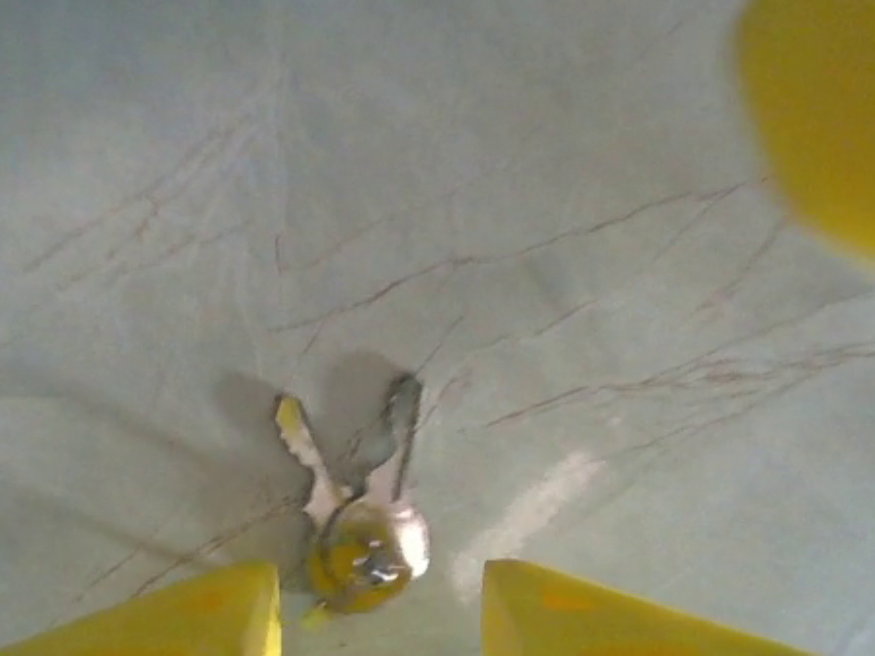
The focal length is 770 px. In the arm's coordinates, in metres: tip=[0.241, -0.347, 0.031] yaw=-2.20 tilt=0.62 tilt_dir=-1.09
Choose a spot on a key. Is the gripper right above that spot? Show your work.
Key: pixel (379, 547)
Going straight down, the gripper lands at: (355, 578)
Error right in the image ≈ 0.003 m
Error up in the image ≈ 0.004 m
Image right, in the arm's axes = (cos(yaw), sin(yaw)) = (cos(-2.20), sin(-2.20)) = (-0.589, -0.808)
Image up, in the arm's axes = (-sin(yaw), cos(yaw)) = (0.808, -0.589)
Move = error right × image right + error up × image up = 0.003 × (-0.589, -0.808) + 0.004 × (0.808, -0.589) = (0.001, -0.005) m
Goal = tip + move = (0.241, -0.347) + (0.001, -0.005) = (0.242, -0.352) m
Length of the move = √(0.001² + (-0.005)²) = 0.005 m
Lined up (within 0.02 m)? 0.005 < 0.02, so yes
